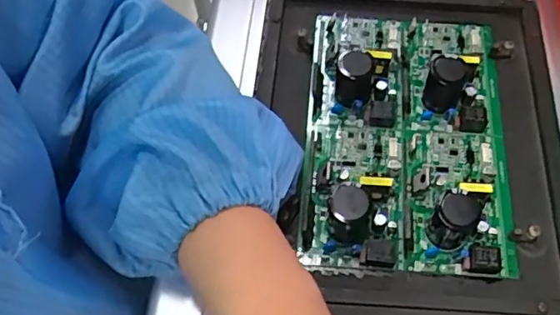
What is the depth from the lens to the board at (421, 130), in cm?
39.5
